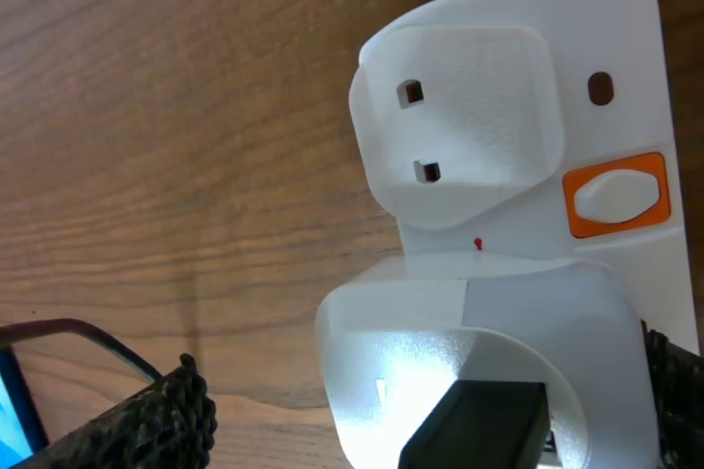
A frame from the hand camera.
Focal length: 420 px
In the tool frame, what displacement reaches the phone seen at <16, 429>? 0.264 metres to the left; 0.171 metres down; 0.132 metres forward
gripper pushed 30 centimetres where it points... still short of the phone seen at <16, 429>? no
